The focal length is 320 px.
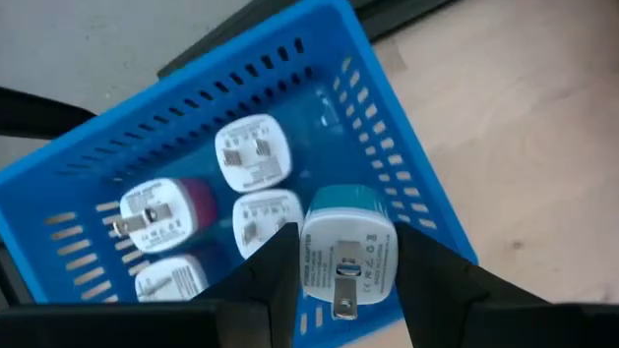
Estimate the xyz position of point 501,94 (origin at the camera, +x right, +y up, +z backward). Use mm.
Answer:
(94, 39, -155)

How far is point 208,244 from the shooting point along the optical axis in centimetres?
16.2

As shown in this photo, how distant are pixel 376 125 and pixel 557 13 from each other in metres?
0.11

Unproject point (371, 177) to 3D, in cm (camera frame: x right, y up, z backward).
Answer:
(3.1, -0.2, -16.0)

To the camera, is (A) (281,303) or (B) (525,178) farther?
(B) (525,178)

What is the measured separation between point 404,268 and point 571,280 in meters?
0.13

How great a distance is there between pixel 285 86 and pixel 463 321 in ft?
0.41

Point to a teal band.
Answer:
(348, 198)

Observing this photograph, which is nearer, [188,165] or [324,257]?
[324,257]

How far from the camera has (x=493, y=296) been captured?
59mm

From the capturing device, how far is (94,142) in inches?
4.84

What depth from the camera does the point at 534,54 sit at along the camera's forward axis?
0.15 m

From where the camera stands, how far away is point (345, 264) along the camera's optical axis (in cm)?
9.0

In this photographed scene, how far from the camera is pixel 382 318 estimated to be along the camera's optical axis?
10.9cm

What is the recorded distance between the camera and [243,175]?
0.13 metres

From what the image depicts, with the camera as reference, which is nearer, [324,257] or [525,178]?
[324,257]

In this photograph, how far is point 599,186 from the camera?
0.15 m

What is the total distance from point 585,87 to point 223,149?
17.2 centimetres
